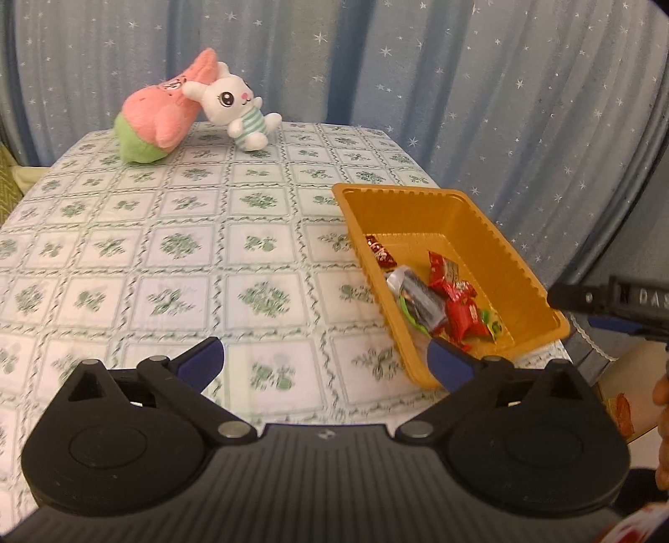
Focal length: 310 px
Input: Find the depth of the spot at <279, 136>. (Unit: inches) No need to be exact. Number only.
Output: 25
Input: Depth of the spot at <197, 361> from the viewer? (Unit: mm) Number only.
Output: 110
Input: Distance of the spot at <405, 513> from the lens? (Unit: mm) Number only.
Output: 38
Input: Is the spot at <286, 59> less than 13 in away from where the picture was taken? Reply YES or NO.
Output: NO
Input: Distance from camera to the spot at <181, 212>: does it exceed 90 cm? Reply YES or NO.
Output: NO
